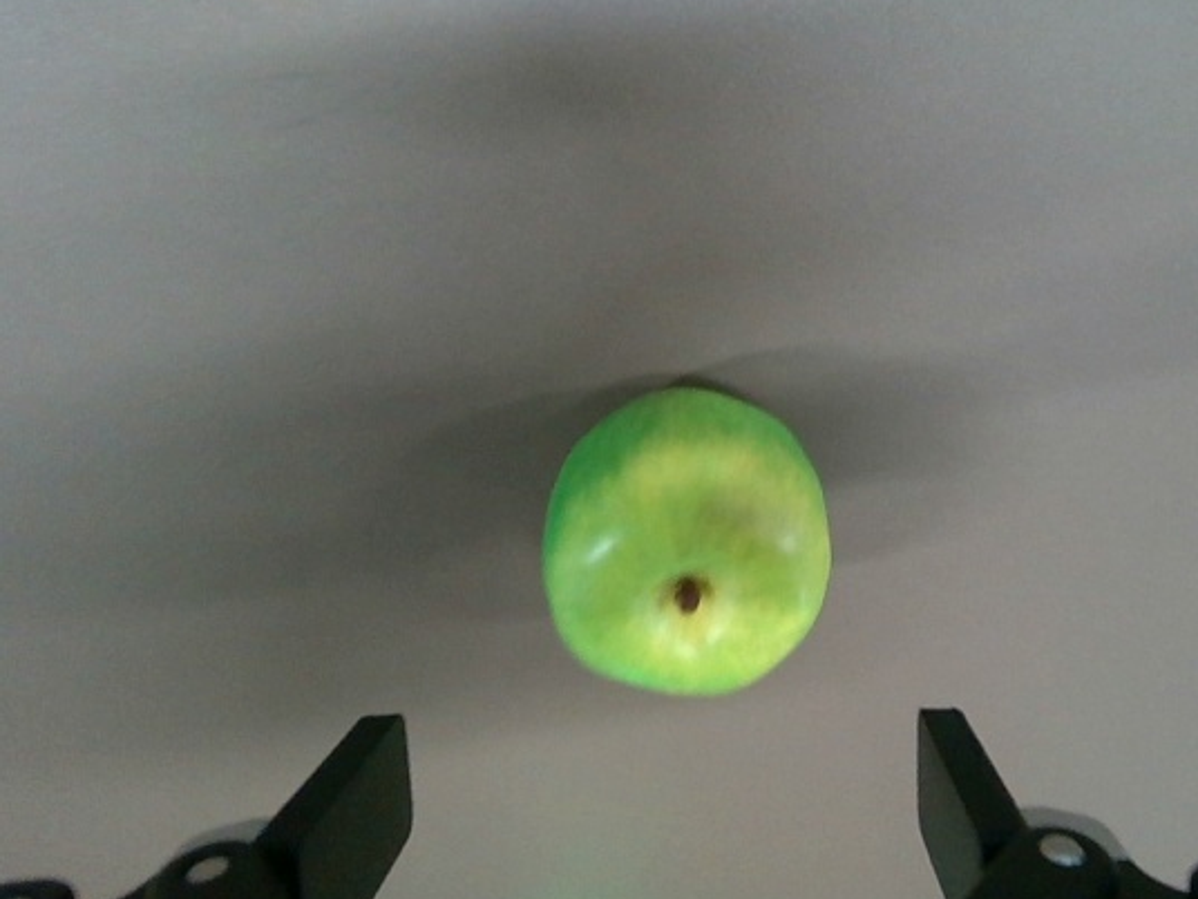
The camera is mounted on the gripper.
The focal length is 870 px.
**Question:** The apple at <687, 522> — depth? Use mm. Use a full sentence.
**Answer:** From where the picture was taken, the apple at <687, 522> is about 209 millimeters away.

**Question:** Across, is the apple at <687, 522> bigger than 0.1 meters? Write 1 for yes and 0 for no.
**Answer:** 0

